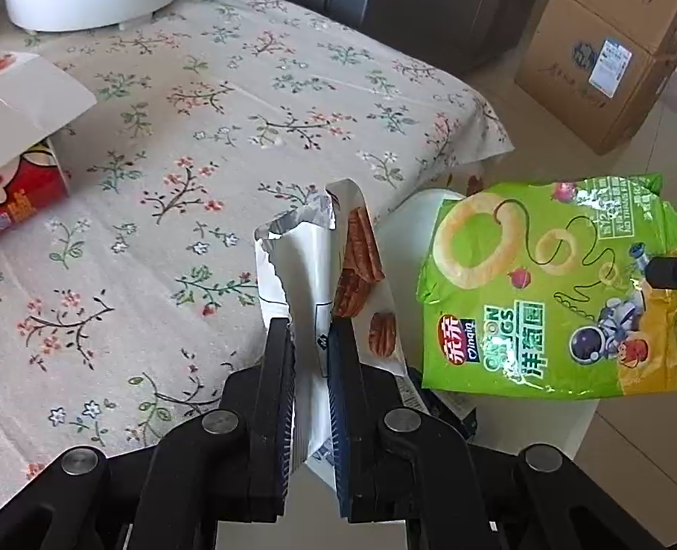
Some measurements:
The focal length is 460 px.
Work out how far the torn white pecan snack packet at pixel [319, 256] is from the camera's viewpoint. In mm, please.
122

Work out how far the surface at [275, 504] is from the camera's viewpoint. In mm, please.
68

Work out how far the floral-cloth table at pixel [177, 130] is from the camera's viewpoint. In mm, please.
316

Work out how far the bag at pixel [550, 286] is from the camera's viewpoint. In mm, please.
253

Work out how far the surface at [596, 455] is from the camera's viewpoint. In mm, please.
580

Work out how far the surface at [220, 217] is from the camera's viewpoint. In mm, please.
276

